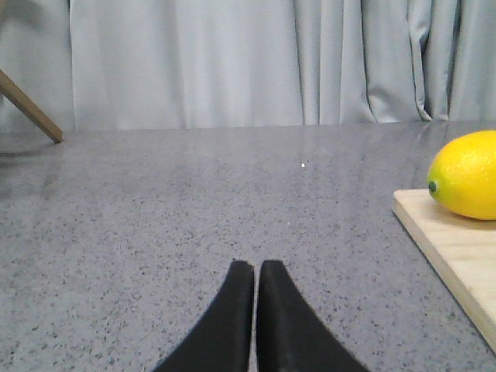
1. As seen in the frame, should the wooden board at (484, 260) be carried up or down to reach the lemon?
up
2. gripper right or left of the lemon?
left
3. What's the sideways direction that gets the gripper clear of the wooden board at (484, 260)?
left
4. fingertips past the lemon after moving the gripper 40 centimeters forward? (Y/N)
Y.
5. Assess: does a 8 centimeters forward motion of the gripper leave the fingertips short of the wooden board at (484, 260)? (Y/N)
Y.
